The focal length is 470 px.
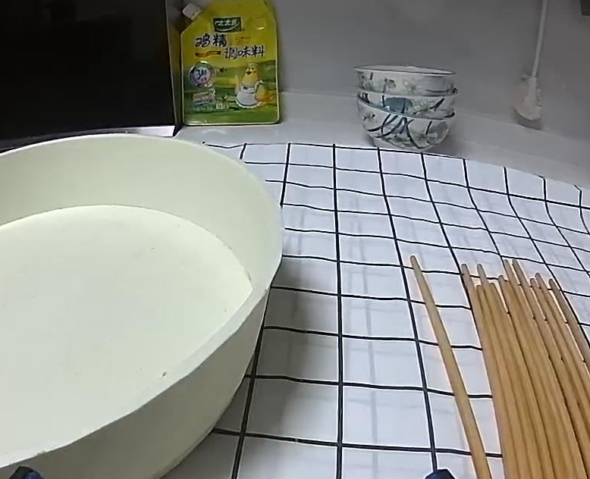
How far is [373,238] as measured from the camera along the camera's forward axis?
0.377 m

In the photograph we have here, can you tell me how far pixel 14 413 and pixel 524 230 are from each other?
0.445 metres

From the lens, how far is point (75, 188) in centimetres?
34.2

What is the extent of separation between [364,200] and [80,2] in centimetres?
42.5

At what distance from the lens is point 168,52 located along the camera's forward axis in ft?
1.745

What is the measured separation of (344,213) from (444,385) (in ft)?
0.647

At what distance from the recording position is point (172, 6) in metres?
0.522

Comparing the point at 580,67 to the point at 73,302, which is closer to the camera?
the point at 73,302

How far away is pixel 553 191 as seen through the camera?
46.9cm

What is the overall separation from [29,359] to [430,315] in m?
0.246

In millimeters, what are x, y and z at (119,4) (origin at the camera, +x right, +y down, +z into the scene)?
(-199, -304, 495)

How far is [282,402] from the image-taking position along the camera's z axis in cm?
22.9

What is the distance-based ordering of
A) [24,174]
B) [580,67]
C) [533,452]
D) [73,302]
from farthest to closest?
[580,67], [24,174], [73,302], [533,452]

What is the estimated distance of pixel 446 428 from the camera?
0.220 m

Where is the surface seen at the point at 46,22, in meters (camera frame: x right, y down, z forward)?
(-0.303, -0.304, 0.500)

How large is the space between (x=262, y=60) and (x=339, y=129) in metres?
0.137

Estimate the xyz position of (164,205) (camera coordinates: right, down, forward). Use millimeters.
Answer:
(-96, -28, 339)

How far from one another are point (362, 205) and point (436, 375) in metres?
0.202

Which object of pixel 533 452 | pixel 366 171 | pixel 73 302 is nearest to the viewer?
pixel 533 452

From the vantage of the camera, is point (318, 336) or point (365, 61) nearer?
point (318, 336)

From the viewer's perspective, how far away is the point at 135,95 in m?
0.560

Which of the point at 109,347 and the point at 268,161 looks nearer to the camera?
the point at 109,347

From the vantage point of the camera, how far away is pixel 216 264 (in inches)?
11.40
